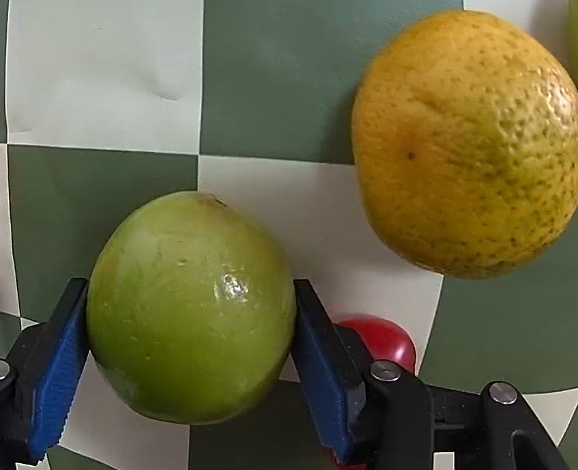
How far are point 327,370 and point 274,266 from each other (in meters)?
0.029

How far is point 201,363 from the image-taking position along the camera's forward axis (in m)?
0.091

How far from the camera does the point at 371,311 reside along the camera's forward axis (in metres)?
0.133

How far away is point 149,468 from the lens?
166mm

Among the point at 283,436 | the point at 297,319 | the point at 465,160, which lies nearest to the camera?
the point at 465,160

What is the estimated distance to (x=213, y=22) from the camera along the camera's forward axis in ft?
0.374

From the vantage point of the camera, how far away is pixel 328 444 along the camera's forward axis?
0.082m

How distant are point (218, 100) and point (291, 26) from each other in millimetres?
32

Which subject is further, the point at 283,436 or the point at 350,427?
the point at 283,436

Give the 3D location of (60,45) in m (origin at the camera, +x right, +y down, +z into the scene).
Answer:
(-0.077, -0.066, 0.119)

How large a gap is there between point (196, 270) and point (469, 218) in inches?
2.25

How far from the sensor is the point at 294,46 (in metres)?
0.114

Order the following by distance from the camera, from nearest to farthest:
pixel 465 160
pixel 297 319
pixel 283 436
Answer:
pixel 465 160, pixel 297 319, pixel 283 436

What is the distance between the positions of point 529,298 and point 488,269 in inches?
2.60

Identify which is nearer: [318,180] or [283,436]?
[318,180]

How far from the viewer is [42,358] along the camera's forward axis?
0.249ft

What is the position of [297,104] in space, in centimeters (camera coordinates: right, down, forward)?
(0.3, -3.7, 11.9)

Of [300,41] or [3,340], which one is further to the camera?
[3,340]

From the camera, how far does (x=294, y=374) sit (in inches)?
5.63

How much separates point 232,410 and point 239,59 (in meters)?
0.098

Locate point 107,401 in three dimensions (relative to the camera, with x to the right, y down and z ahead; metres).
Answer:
(-0.072, 0.073, 0.158)

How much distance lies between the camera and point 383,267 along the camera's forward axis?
0.423 ft

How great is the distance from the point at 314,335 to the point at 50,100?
0.117 m
